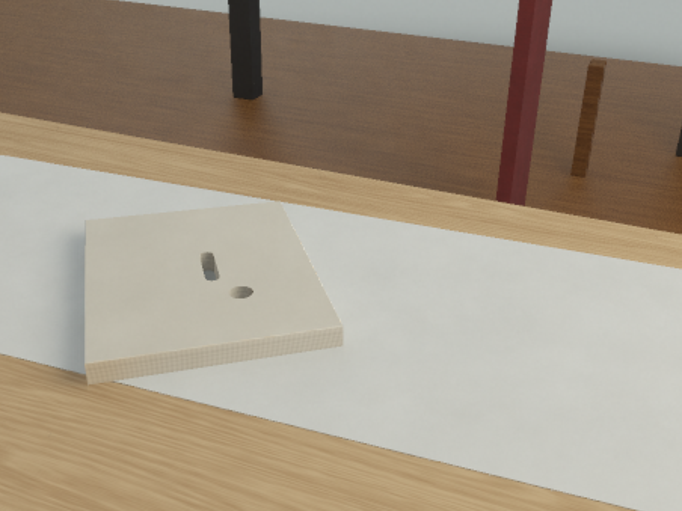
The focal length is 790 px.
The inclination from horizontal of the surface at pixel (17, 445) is 0°.
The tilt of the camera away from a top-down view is 62°.
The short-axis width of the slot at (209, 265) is 0.3 inches.
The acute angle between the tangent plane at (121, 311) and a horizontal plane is 0°.
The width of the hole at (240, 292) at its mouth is 0.5 inches.
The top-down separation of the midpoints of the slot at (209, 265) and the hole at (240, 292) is 1.4 inches.
